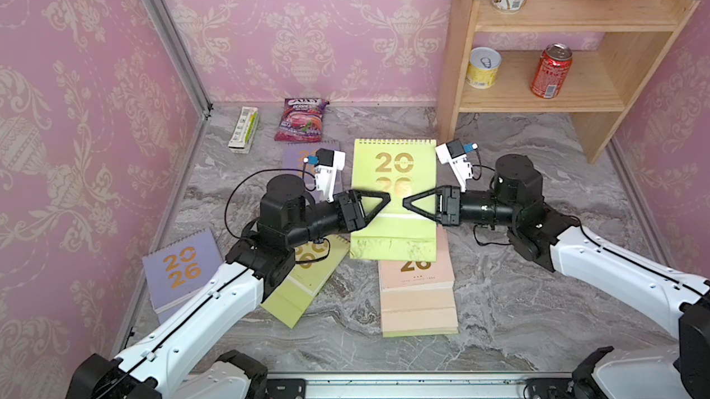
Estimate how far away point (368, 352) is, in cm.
81.1
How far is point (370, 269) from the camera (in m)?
0.92
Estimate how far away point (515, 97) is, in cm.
94.9
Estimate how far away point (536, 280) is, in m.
0.90
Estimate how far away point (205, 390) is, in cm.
55.7
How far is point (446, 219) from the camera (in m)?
0.67
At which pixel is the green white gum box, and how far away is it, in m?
(242, 136), 1.095 m
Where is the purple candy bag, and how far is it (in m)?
(301, 121), 1.146 m
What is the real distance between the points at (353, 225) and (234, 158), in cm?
57.1
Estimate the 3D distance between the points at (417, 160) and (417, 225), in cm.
11.4
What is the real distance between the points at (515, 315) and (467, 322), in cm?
10.2
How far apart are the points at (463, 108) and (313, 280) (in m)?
0.50
